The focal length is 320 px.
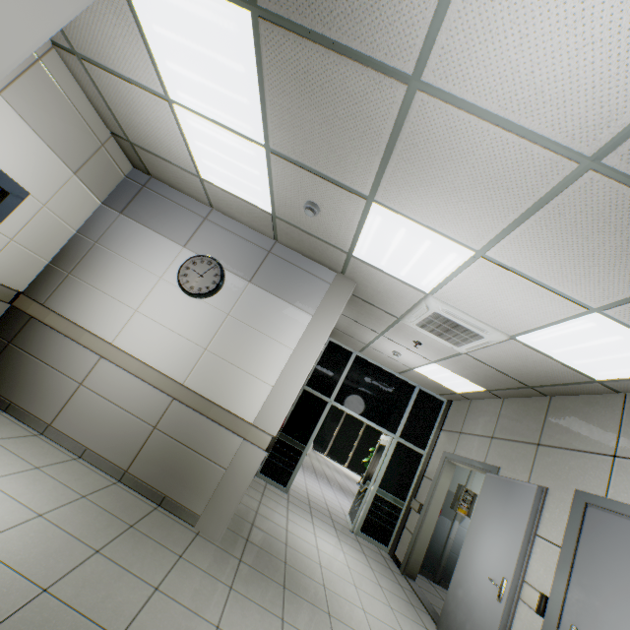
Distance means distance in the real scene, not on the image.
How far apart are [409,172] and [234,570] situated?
12.2 feet

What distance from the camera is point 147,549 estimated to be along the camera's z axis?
8.37 feet

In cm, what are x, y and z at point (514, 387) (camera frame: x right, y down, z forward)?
(292, 106, 462)

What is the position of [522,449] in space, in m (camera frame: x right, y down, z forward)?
(2.82, 1.83, 4.29)

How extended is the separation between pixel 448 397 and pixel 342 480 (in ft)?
25.0

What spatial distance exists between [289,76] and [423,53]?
2.84ft

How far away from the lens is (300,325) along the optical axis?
3.96 m

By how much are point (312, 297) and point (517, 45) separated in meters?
3.00

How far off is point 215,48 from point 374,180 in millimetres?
1398

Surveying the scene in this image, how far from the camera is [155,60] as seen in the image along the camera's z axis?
249 cm

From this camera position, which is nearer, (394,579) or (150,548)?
(150,548)

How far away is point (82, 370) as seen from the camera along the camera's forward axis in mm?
3629

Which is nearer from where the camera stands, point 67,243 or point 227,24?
point 227,24

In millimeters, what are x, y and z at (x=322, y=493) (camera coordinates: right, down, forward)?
(192, 4653, 8203)

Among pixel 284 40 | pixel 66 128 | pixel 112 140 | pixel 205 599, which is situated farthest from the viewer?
pixel 112 140

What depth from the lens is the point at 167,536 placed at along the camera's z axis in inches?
113

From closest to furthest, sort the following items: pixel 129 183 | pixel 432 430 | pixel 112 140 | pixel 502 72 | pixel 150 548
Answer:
pixel 502 72, pixel 150 548, pixel 112 140, pixel 129 183, pixel 432 430

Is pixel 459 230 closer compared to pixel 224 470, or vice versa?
pixel 459 230

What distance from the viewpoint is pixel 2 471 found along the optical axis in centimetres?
252

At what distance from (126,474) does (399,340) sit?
410cm

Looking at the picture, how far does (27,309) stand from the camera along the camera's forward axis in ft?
12.2

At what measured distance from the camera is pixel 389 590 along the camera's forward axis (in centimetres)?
444

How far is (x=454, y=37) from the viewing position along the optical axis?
1.45 m
